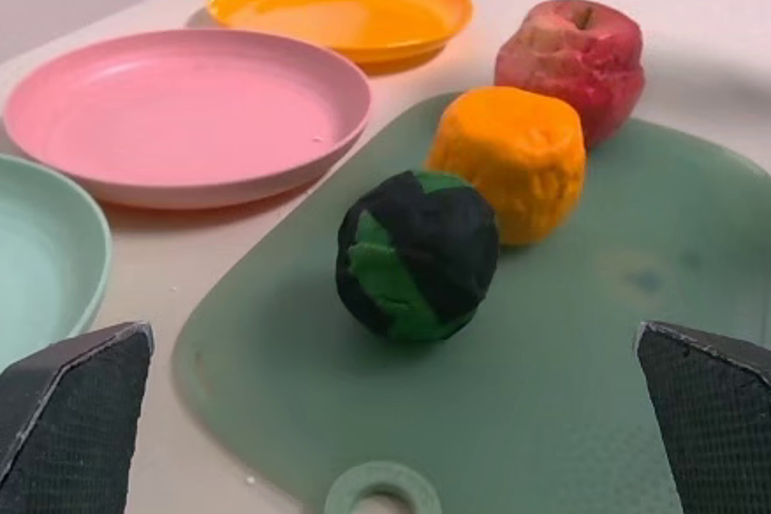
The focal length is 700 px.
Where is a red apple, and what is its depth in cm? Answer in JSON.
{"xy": [574, 50], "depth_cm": 34.0}
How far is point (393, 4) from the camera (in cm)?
54.8
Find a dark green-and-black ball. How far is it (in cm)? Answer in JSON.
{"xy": [419, 238], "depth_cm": 22.5}
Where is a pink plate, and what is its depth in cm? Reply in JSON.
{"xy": [196, 117], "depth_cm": 38.6}
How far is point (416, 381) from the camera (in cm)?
24.3
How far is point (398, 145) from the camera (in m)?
0.375
